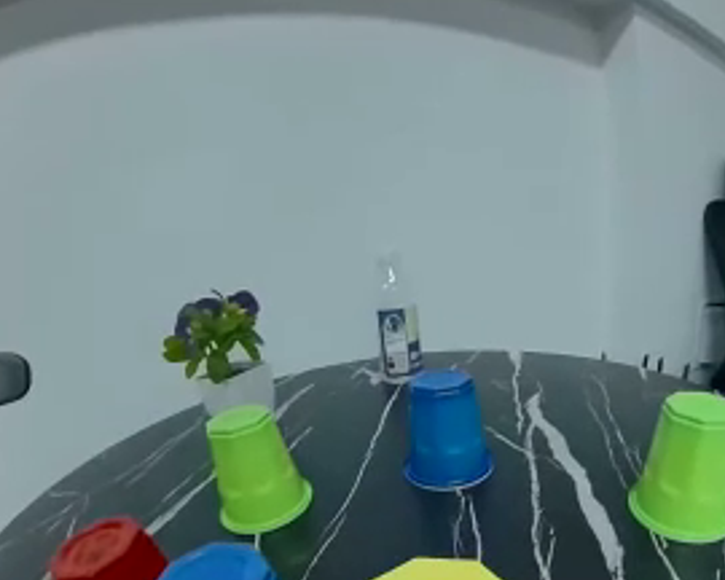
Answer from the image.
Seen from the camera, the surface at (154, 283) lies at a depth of 63.5 centimeters.
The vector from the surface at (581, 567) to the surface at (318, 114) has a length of 73.4 centimeters.
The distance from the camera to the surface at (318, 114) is 71.4 centimeters.
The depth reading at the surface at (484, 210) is 83.3 centimeters.
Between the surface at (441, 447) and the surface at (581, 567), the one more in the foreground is the surface at (581, 567).
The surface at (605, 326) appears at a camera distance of 97.1 centimeters.
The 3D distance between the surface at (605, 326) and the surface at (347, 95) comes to 82.1 centimeters.
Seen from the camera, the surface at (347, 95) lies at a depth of 72.9 centimeters.
